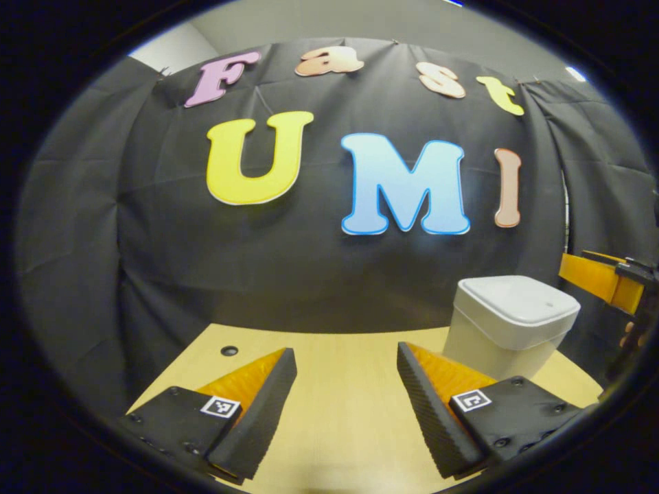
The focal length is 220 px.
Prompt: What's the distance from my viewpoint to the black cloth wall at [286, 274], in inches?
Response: approximately 24.6 in

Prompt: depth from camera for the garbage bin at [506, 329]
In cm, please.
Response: approximately 20.6 cm

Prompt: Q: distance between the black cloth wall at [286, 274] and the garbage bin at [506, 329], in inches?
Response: approximately 21.9 in

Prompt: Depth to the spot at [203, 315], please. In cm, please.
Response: approximately 65.6 cm

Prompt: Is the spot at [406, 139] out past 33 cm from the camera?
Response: yep

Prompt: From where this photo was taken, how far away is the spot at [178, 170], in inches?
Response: approximately 21.8 in

